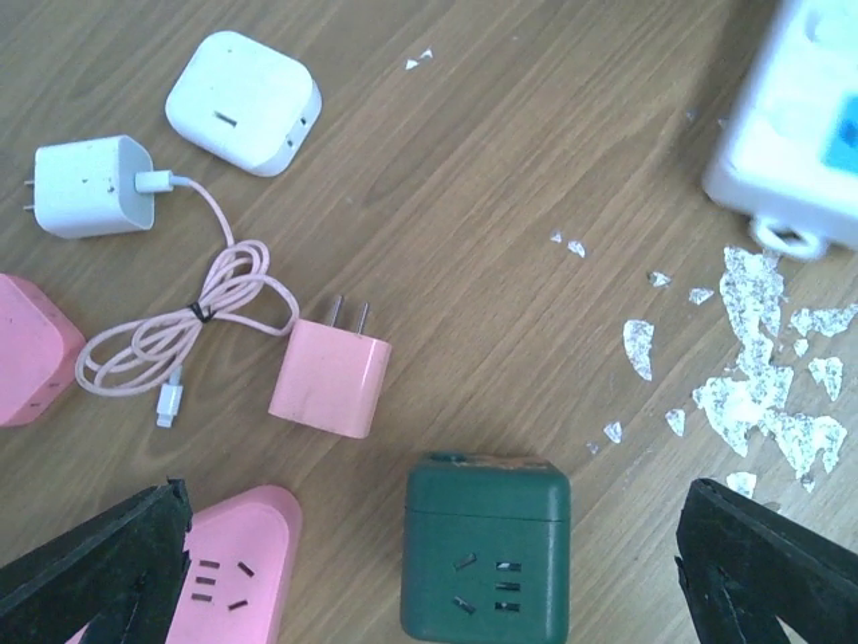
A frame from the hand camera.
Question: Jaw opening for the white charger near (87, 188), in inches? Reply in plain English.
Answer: For the white charger near (87, 188), the width is 1.7 inches.

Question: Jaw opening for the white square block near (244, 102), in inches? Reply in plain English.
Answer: For the white square block near (244, 102), the width is 2.6 inches.

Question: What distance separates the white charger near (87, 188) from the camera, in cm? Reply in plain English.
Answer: The white charger near (87, 188) has a depth from the camera of 23.9 centimeters.

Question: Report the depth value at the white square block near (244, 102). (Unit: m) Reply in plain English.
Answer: From the lens, the white square block near (244, 102) is about 0.249 meters away.

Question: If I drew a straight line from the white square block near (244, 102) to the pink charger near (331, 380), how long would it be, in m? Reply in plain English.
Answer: The estimated distance from the pink charger near (331, 380) to the white square block near (244, 102) is 0.141 meters.

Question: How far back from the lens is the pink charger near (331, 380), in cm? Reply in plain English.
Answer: Measured from the camera, the pink charger near (331, 380) is 21.7 centimeters away.

